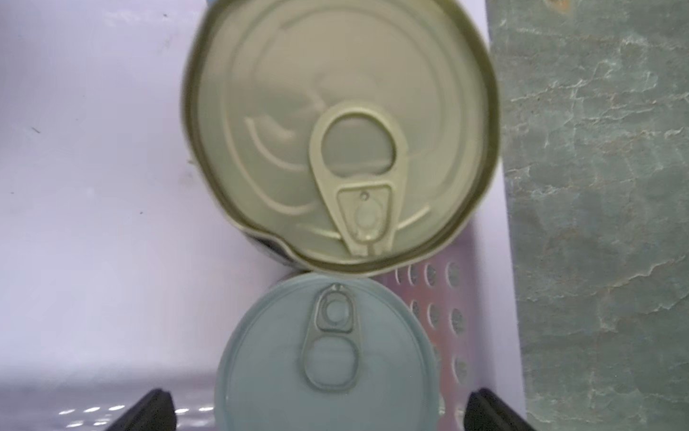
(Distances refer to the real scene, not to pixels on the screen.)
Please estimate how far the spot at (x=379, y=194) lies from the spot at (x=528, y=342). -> ~16.8cm.
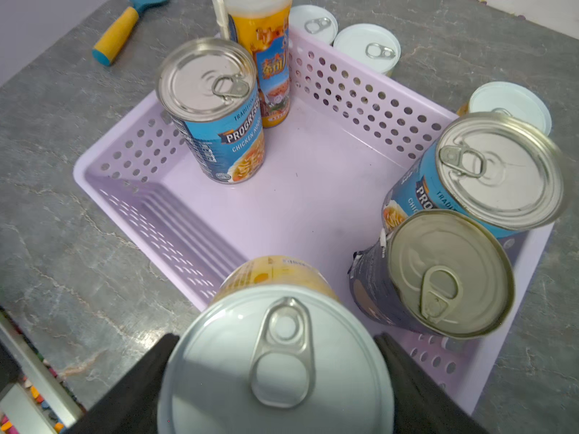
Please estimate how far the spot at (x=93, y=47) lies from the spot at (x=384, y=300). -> ~50.4cm.
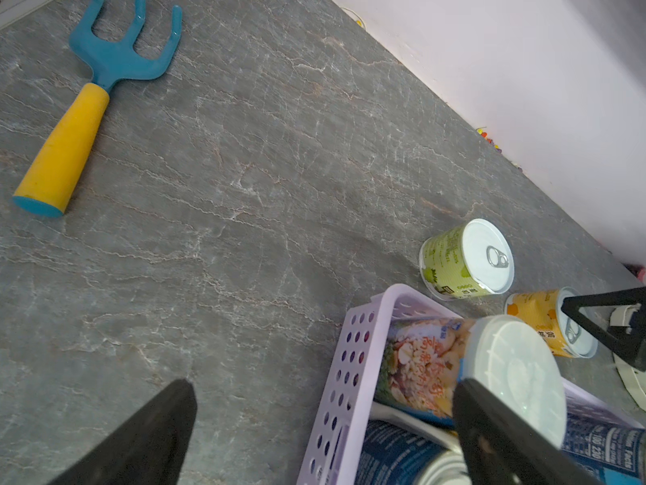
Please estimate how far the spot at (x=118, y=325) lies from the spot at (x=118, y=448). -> ~15.4cm.
